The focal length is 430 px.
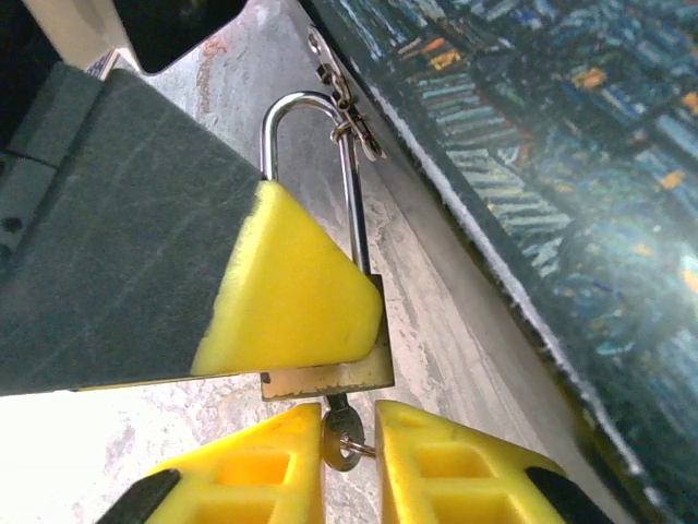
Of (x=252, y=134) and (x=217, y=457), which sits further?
(x=252, y=134)

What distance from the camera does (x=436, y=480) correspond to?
61 millimetres

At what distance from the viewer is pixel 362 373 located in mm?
92

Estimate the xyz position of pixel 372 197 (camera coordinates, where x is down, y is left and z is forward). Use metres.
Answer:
(-0.028, -0.009, 0.181)

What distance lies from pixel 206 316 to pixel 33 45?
0.193 feet

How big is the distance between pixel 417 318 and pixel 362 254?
60mm

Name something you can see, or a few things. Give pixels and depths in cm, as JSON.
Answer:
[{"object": "small silvery key", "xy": [341, 437], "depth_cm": 9.4}, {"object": "brass padlock", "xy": [326, 378], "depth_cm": 9.0}]

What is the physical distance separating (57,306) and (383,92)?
6.3 centimetres

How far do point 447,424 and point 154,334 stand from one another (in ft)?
0.175

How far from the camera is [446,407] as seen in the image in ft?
0.449

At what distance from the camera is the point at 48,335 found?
61 millimetres

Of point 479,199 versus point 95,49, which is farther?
point 95,49

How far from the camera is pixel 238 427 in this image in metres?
0.160

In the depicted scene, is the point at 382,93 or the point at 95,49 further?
the point at 95,49

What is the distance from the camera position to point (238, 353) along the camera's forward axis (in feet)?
0.220

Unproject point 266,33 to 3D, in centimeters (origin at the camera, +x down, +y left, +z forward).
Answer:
(-14.0, 5.1, 25.8)

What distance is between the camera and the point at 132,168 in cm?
7.0

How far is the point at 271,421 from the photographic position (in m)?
0.081
